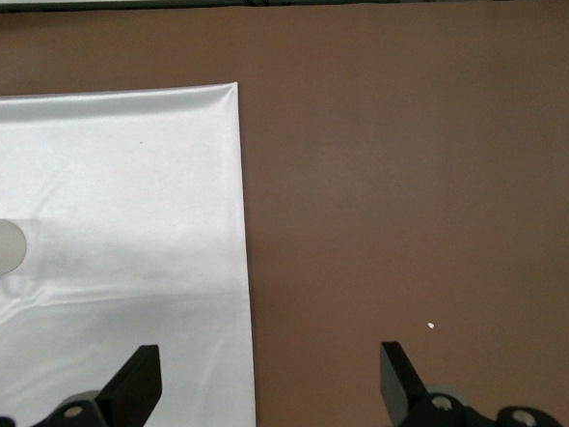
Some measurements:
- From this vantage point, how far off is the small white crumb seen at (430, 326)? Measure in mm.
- The depth of the small white crumb seen at (430, 326) is 610 mm.
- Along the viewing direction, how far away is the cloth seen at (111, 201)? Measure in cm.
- The camera sees the cloth seen at (111, 201) at a depth of 60.9 cm.
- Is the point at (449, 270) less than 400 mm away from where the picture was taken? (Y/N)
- N
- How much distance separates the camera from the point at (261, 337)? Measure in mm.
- In camera coordinates, the point at (261, 337) has a depth of 614 mm.
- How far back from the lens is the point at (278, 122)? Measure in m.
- The point at (278, 122) lies at roughly 0.604 m from the camera.
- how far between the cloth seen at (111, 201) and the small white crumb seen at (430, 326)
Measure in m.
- Between the cloth seen at (111, 201) and the small white crumb seen at (430, 326), the distance is 0.561 m.
